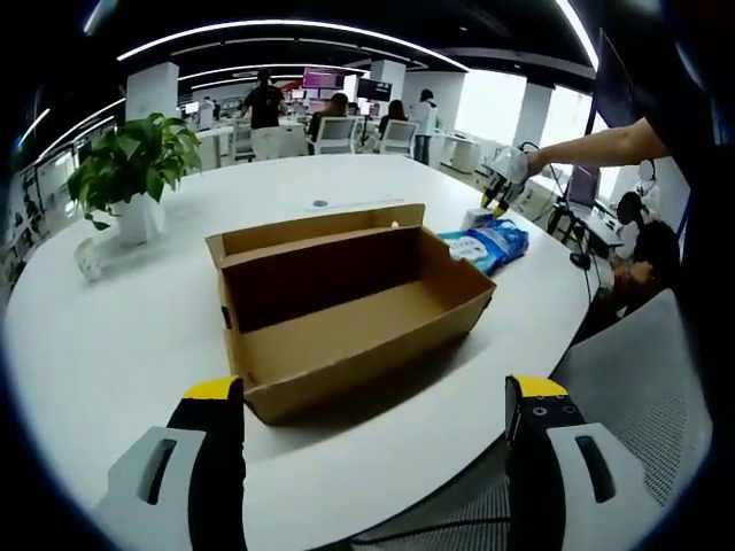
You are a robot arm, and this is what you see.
Q: Pixel [510, 284] vs pixel [219, 325]: is the first one nearer the camera? Write 1 for yes and 0 for no.
A: 0
Q: Please identify which of pixel [559, 273] and pixel [225, 105] is nearest the camera. Tell me briefly.
A: Looks like pixel [559, 273].
Q: How much distance separates the camera from pixel [326, 435]? Tell me briefly.
A: It's roughly 7.7 inches from the lens.
Q: Give the depth of pixel [302, 340] relative to the camera. Tell me briefly.
A: Roughly 11.0 inches from the viewpoint.
Q: At what distance from the camera does pixel [494, 131] appear? Tell me briefly.
A: About 163.5 inches from the camera.
